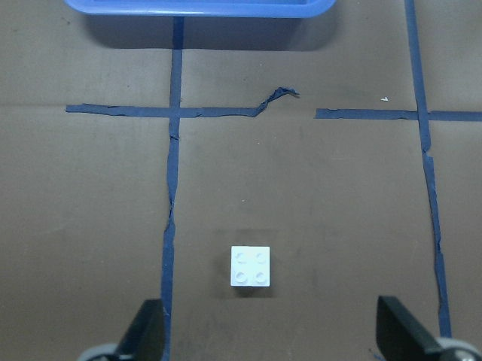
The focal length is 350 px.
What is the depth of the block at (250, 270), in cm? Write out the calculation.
Physical size ≈ 3.2 cm
Edge pixels: (250, 246), (250, 286)
Size in the image = 286 − 246 = 40 px
Distance from the camera = focal length × physical size ÷ size in the image = 350 × 3.2 ÷ 40 = 28.0 cm
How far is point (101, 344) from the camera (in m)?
0.29
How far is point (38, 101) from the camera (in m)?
0.33
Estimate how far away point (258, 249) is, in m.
0.29
